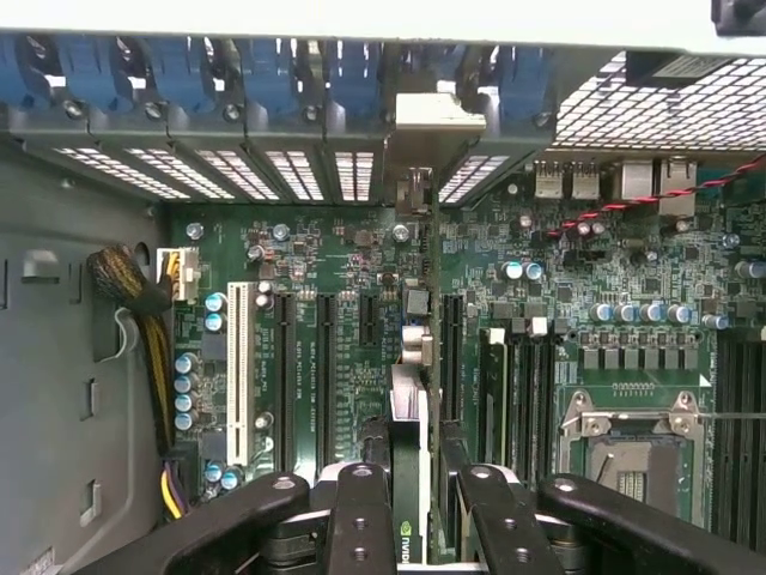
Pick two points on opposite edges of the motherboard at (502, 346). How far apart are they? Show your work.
Actual span ≈ 28.2 cm
Opposite edges: (175, 338), (735, 353)
Span in pixels = sqrt((735 - 175)^2 + (353 - 338)^2) = 560 px
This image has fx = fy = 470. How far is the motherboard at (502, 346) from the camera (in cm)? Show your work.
Depth = focal length * actual span / span in pixels = 470 * 28.2 / 560 = 23.7 cm
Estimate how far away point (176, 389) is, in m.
0.23
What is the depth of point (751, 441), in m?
0.24
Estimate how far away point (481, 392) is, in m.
0.23
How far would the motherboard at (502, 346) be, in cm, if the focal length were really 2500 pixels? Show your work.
Depth = focal length * actual span / span in pixels = 2500 * 28.2 / 560 = 125.9 cm
